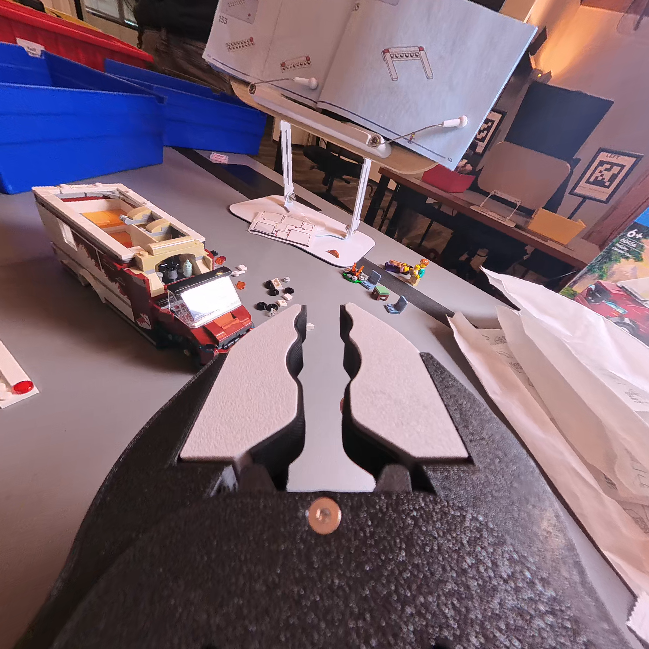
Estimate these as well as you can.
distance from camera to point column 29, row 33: 53.5 centimeters.
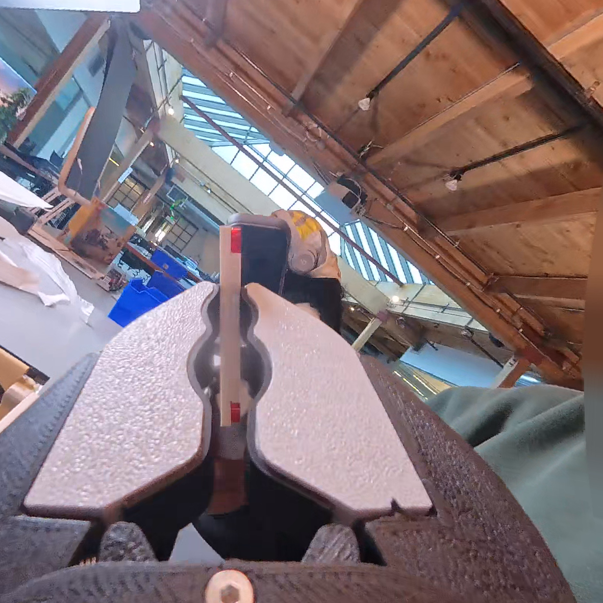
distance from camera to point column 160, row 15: 486.2 centimeters.
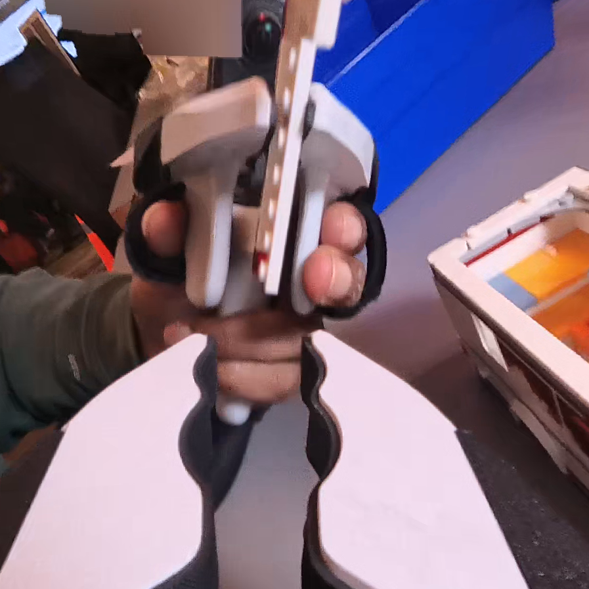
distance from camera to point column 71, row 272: 360.4 centimeters.
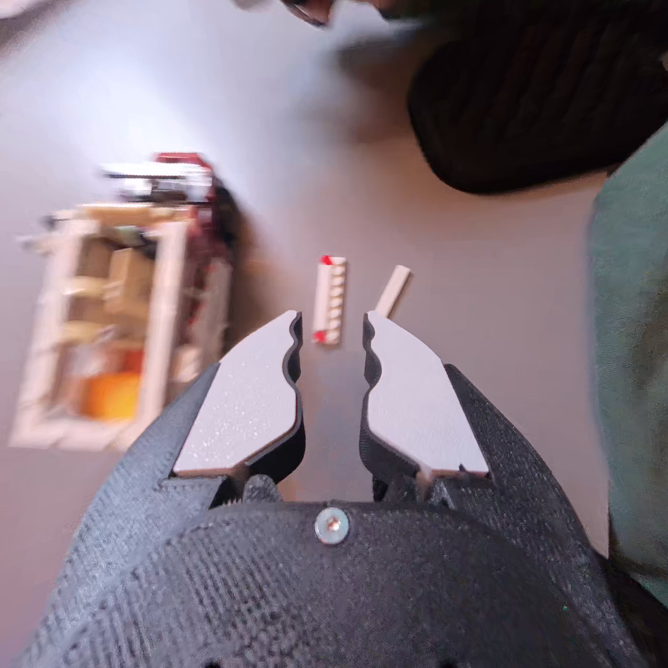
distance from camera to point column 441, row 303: 20.0 centimeters.
